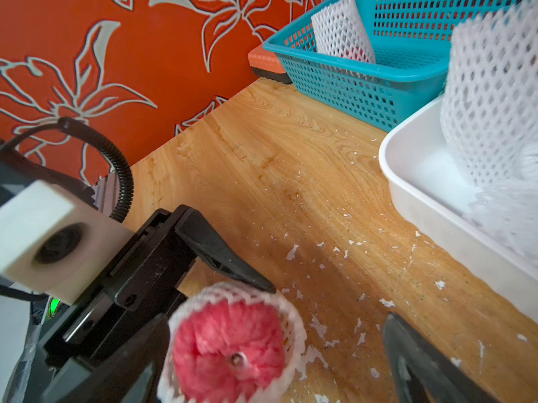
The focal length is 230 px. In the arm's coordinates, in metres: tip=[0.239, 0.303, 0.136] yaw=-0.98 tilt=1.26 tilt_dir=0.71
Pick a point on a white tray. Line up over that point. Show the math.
White tray: at (435, 186)
Going straight down, the gripper lands at: (331, 376)
Error right in the picture ≈ 0.134 m
Error up in the picture ≈ 0.145 m
Picture right, in the arm's axes = (cos(yaw), sin(yaw)) = (cos(-0.98), sin(-0.98)) = (0.557, -0.830)
Picture up, in the arm's axes = (-sin(yaw), cos(yaw)) = (0.830, 0.557)
Move = error right * picture right + error up * picture up = 0.134 * (0.557, -0.830) + 0.145 * (0.830, 0.557) = (0.195, -0.030) m
New position = tip + move = (0.239, 0.303) + (0.195, -0.030) = (0.434, 0.273) m
Length of the move = sqrt(0.195^2 + (-0.030)^2) = 0.197 m
Lined up before moving (within 0.02 m)? 0.197 >= 0.02, so no
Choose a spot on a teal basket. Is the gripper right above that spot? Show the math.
Teal basket: at (381, 91)
Going straight down, the gripper lands at: (331, 376)
Error right in the picture ≈ 0.109 m
Error up in the picture ≈ 0.235 m
Picture right, in the arm's axes = (cos(yaw), sin(yaw)) = (cos(-0.98), sin(-0.98)) = (0.557, -0.830)
Picture up, in the arm's axes = (-sin(yaw), cos(yaw)) = (0.830, 0.557)
Move = error right * picture right + error up * picture up = 0.109 * (0.557, -0.830) + 0.235 * (0.830, 0.557) = (0.256, 0.040) m
New position = tip + move = (0.239, 0.303) + (0.256, 0.040) = (0.495, 0.343) m
Length of the move = sqrt(0.256^2 + 0.040^2) = 0.259 m
Lined up (within 0.02 m)? 0.259 >= 0.02, so no
